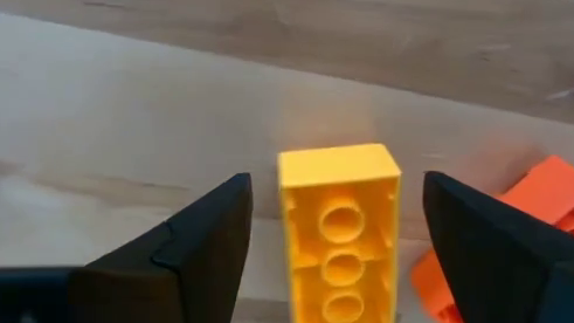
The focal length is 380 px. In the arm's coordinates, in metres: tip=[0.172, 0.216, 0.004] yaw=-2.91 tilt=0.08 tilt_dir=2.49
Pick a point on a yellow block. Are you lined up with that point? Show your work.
Yellow block: at (340, 227)
Where the gripper would land: (342, 186)
Gap right in the image ≈ -0.001 m
Gap up in the image ≈ -0.007 m
Image right, in the arm's axes = (cos(yaw), sin(yaw)) = (cos(-2.91), sin(-2.91)) = (-0.973, -0.230)
Image up, in the arm's axes = (-sin(yaw), cos(yaw)) = (0.230, -0.973)
Move = gap right × image right + gap up × image up = -0.001 × (-0.973, -0.230) + (-0.007) × (0.230, -0.973) = (-0.001, 0.007) m
Goal = tip + move = (0.172, 0.216) + (-0.001, 0.007) = (0.171, 0.223) m
Length of the move = √((-0.001)² + 0.007²) = 0.007 m
Lined up (within 0.02 m)? 0.007 < 0.02, so yes
